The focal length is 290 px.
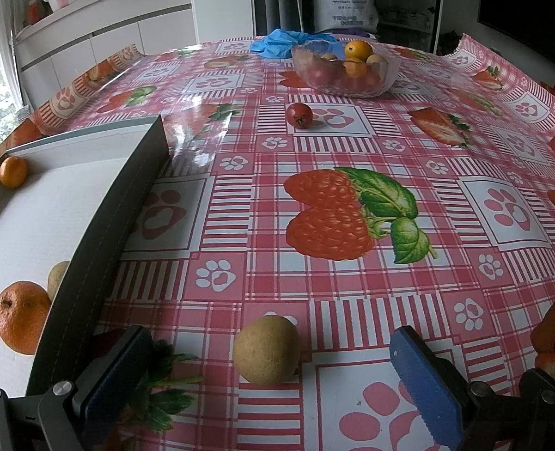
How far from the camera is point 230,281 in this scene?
0.442 feet

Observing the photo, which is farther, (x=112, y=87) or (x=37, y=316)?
(x=112, y=87)

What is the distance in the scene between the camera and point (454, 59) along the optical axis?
0.497 m

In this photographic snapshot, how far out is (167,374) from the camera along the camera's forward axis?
4.04 inches

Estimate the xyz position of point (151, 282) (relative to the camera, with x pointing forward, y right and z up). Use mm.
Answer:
(135, -65, -28)

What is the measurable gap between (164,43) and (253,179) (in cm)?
139.8

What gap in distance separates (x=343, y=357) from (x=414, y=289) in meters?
0.051

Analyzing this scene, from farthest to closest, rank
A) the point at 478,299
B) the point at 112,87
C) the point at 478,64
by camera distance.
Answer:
the point at 478,64 → the point at 112,87 → the point at 478,299

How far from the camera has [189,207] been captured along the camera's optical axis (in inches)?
6.75

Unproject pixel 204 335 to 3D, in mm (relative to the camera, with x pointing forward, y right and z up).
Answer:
(116, -32, -48)

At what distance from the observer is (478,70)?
432mm

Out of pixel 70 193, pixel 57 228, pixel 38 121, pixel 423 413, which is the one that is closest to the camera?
pixel 423 413

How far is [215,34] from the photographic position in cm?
106.0

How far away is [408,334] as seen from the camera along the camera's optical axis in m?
0.092

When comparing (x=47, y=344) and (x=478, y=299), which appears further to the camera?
(x=478, y=299)

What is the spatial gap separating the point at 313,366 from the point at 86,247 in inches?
4.53

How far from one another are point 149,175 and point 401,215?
167 millimetres

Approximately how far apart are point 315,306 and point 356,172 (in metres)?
0.107

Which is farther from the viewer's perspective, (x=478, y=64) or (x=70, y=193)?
(x=478, y=64)

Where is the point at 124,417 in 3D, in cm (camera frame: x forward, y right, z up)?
(8.7, -6.5, -8.0)

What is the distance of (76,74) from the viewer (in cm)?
113.2

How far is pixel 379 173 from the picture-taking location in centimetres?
19.1

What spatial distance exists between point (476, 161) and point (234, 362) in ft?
0.820
